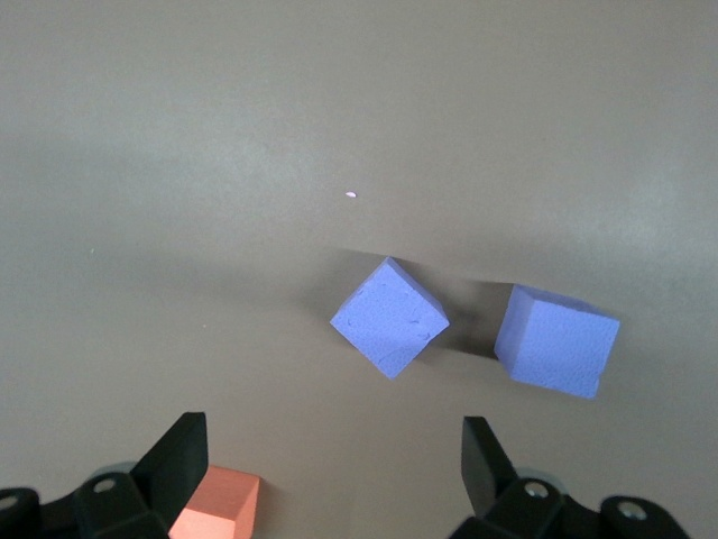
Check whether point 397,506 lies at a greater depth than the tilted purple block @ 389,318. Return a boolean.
true
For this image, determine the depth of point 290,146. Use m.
0.352 m
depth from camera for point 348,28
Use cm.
33.5 cm
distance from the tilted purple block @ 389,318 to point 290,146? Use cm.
16.3 cm
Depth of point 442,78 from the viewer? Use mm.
334 mm
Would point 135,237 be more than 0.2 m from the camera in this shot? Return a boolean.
true
